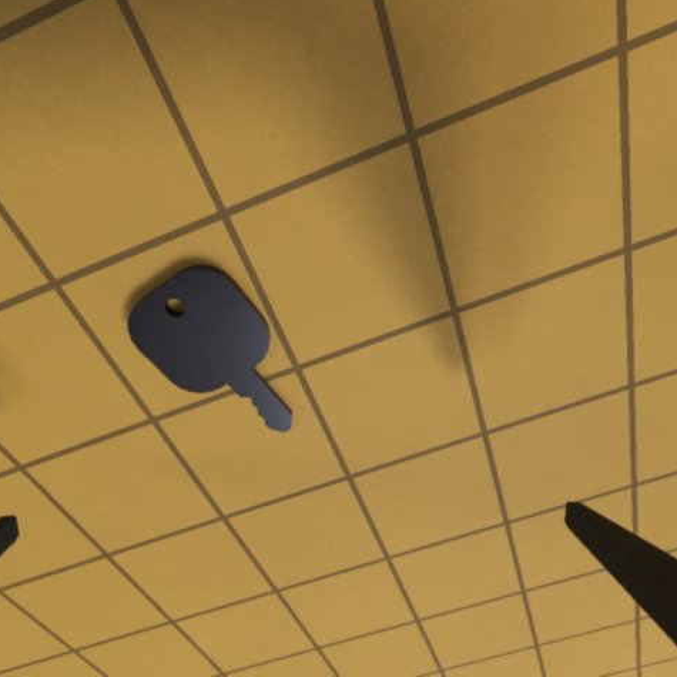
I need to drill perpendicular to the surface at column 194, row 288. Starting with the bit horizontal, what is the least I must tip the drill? about 90°
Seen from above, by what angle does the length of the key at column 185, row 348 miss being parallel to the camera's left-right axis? about 58°
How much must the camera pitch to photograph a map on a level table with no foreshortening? about 28°
